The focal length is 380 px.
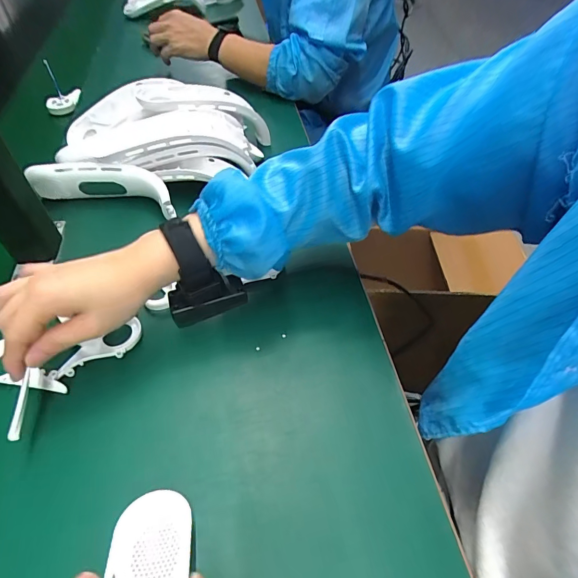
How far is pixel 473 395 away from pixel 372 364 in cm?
10.5

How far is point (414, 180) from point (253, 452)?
254 millimetres

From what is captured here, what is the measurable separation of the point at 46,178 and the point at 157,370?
298 millimetres

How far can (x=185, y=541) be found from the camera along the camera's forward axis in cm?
27.3

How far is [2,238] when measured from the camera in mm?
412

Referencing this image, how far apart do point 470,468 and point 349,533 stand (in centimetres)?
11.9

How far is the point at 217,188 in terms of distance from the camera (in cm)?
31.3

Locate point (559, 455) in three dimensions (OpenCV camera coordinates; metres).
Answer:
(0.165, 0.102, 0.235)

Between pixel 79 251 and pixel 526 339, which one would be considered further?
pixel 79 251

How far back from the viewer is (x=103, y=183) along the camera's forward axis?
0.489 m

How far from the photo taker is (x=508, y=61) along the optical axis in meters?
0.248

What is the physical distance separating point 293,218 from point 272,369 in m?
0.145

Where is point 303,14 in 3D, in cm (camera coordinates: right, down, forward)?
(2.4, -45.5, 63.7)

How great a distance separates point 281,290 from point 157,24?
24.30 inches

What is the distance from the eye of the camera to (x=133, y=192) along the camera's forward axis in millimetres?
506

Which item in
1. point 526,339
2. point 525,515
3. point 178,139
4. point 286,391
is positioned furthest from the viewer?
point 178,139

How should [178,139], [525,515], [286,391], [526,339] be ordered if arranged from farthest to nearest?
[178,139] → [286,391] → [525,515] → [526,339]

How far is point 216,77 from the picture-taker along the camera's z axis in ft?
2.642

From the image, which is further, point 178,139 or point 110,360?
point 178,139

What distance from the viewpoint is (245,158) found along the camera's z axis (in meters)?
0.516

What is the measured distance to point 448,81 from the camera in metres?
0.293

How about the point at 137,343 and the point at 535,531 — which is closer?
the point at 535,531

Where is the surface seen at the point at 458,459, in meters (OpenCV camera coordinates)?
(0.153, 0.153, 0.346)
